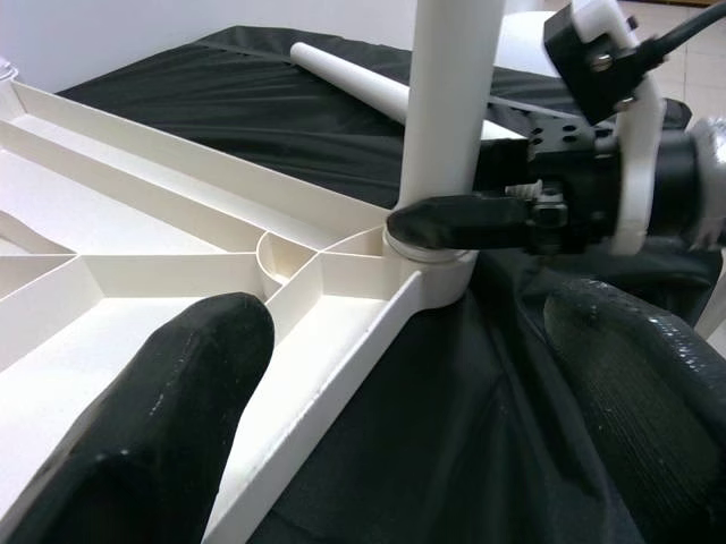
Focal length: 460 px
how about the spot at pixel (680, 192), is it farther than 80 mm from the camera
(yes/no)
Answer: yes
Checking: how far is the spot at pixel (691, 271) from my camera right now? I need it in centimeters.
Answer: The camera is 25.5 cm from the spot at pixel (691, 271).
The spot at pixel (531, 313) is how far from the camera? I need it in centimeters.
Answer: It's about 23.0 cm away.
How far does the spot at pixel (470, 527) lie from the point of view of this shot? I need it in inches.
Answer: It's 6.4 in away.
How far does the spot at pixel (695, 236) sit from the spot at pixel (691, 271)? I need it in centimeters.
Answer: 7.2 cm or so.
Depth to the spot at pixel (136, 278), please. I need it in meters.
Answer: About 0.239 m from the camera.
